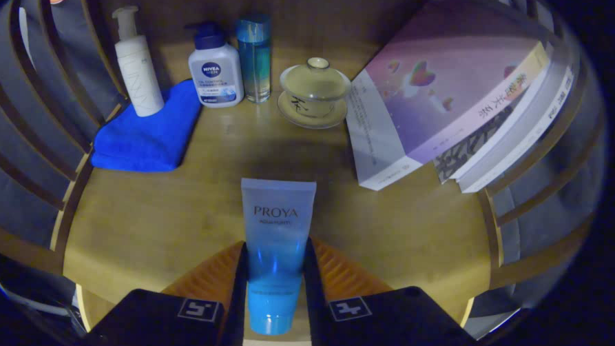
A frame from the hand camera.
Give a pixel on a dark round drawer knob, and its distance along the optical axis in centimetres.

I don't see the dark round drawer knob anywhere in the frame.

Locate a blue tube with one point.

(x=277, y=248)

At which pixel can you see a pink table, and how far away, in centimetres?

I can't see the pink table here.

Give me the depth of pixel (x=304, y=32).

Looks like 20.9 cm.

